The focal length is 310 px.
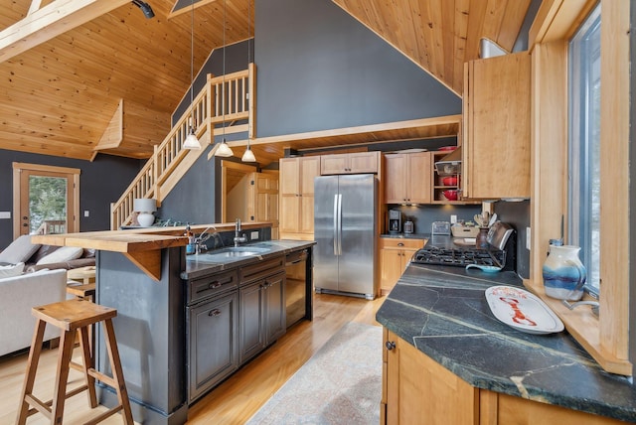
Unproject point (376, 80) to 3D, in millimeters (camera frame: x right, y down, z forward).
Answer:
(868, -1966, 4598)

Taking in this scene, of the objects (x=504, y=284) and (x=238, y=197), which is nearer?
(x=504, y=284)

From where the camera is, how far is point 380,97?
15.0ft

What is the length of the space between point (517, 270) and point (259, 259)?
1.82 metres

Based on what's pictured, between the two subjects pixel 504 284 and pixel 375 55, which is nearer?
pixel 504 284

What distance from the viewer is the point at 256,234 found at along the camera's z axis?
3.56 m

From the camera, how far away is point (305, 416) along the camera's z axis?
6.29 ft

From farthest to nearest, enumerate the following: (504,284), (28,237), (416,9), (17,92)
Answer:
(17,92) → (28,237) → (416,9) → (504,284)

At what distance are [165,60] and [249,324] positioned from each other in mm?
6549

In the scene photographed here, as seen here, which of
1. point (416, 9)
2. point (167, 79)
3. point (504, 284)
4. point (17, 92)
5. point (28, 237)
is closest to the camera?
point (504, 284)

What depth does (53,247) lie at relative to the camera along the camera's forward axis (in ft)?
14.1

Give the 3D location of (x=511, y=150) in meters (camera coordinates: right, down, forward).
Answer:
(1.01, -0.33, 1.61)

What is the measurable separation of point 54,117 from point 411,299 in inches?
298

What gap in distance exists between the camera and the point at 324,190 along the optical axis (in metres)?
4.68

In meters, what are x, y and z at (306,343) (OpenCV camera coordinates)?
(-0.11, 1.27, 2.99)

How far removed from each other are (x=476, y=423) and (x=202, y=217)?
567 cm

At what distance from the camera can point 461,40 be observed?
107 inches

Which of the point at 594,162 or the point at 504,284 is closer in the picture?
the point at 594,162

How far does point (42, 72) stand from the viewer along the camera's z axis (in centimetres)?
530

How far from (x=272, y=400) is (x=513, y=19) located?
2.90 m

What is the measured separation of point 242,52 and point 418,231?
18.4 ft

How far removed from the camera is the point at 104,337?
6.55ft

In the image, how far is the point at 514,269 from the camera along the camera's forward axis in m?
1.95
